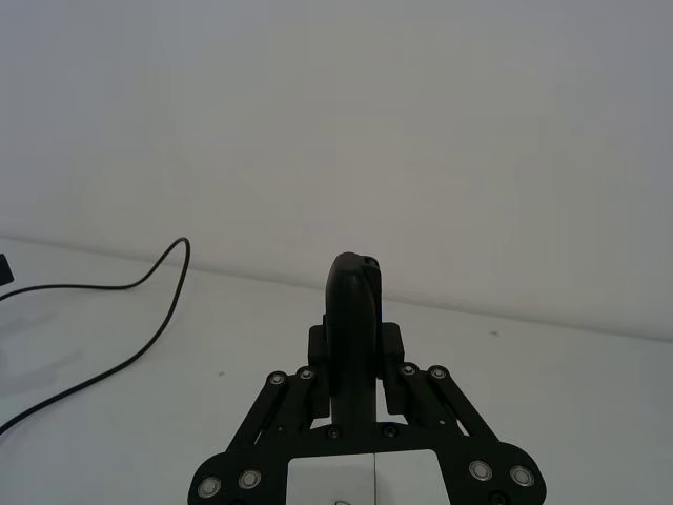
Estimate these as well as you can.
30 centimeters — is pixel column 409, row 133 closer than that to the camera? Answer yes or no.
no
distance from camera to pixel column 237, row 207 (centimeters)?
52.5 centimeters
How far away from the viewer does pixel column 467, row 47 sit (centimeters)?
38.8 centimeters
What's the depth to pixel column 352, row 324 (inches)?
5.9 inches
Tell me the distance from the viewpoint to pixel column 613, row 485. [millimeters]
278 millimeters
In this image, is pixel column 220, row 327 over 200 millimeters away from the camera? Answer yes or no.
yes
